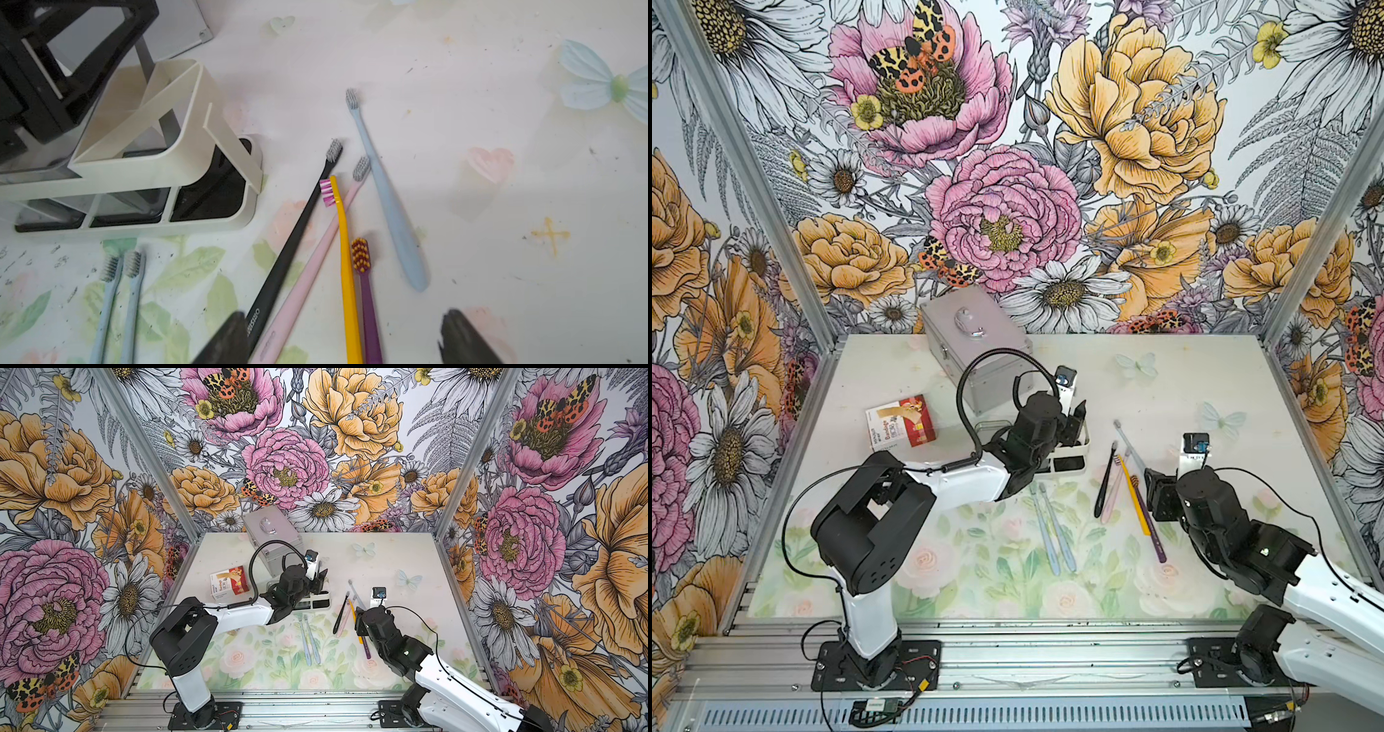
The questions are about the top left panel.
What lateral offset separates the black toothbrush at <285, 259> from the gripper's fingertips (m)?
0.048 to the left
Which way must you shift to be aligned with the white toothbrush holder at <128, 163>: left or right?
left
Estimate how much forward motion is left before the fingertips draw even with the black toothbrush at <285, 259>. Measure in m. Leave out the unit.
0.129
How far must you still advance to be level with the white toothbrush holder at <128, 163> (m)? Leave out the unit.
0.105
